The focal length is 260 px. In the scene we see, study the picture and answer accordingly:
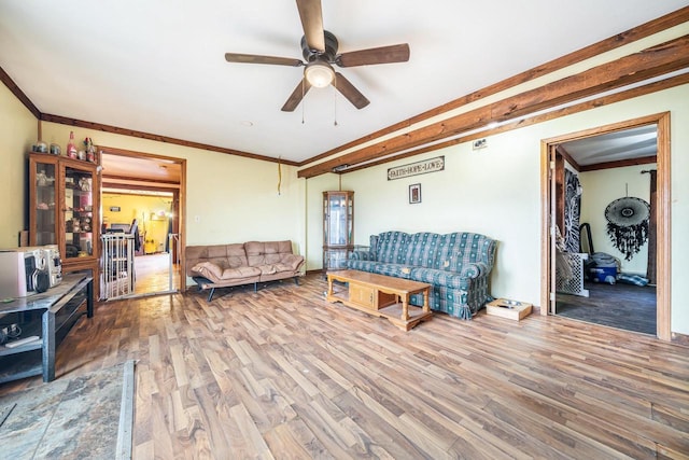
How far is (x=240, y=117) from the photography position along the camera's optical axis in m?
3.40

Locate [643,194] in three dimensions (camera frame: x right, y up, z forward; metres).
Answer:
(5.80, 0.69, 5.05)

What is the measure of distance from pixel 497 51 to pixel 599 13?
59 cm

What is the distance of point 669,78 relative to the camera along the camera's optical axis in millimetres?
2285

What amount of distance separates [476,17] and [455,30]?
146 millimetres

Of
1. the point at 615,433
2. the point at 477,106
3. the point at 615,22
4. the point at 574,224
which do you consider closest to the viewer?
the point at 615,433

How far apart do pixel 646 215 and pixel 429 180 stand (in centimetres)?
435

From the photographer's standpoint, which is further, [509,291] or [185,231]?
[185,231]

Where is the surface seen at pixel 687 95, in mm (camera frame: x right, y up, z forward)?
(3005, 1180, 2277)

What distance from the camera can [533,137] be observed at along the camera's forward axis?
10.6ft

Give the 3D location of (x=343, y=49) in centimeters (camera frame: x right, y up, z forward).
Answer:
(0, 147, 211)

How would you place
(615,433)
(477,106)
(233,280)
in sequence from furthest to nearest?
(233,280) → (477,106) → (615,433)

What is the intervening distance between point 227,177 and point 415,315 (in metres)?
4.02

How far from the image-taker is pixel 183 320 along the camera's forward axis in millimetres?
3023

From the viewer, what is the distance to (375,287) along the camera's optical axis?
9.96 ft

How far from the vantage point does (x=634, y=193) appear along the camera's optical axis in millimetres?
5141

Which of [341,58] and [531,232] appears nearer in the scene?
[341,58]

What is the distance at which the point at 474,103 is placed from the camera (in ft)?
8.91

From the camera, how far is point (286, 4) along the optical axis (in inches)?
65.4

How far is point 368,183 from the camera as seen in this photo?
5.55m

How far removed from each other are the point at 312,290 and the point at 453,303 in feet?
7.37

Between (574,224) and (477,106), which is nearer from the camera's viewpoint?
(477,106)

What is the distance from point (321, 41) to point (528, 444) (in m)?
2.56
